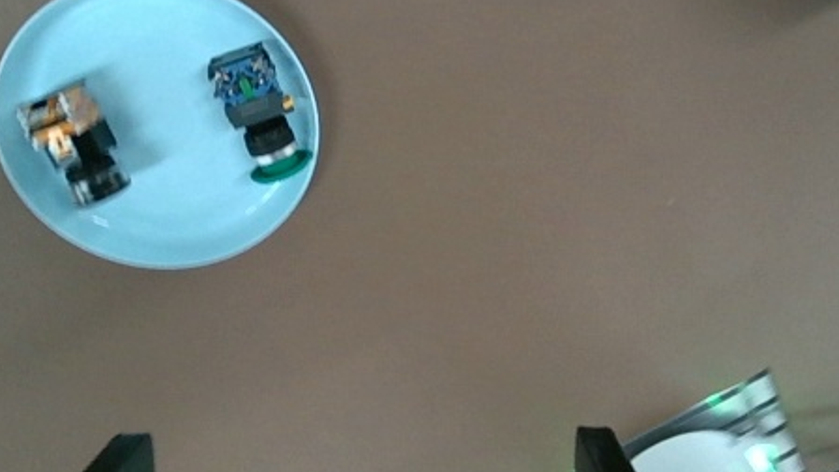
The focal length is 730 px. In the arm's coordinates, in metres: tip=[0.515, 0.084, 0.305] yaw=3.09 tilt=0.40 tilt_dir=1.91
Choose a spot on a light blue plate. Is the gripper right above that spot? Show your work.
Light blue plate: pixel (139, 36)
Where the gripper would land: (315, 52)
Error right in the image ≈ -0.100 m
Error up in the image ≈ 0.017 m
Image right, in the arm's axes = (cos(yaw), sin(yaw)) = (cos(3.09), sin(3.09)) = (-0.999, 0.052)
Image up, in the arm's axes = (-sin(yaw), cos(yaw)) = (-0.052, -0.999)
Move = error right · image right + error up · image up = -0.100 · (-0.999, 0.052) + 0.017 · (-0.052, -0.999) = (0.099, -0.022) m
Target = tip + move = (0.515, 0.084) + (0.099, -0.022) = (0.614, 0.062) m
Length of the move = √(0.099² + (-0.022)²) = 0.101 m
Lined up (within 0.02 m)? 0.101 ≥ 0.02, so no
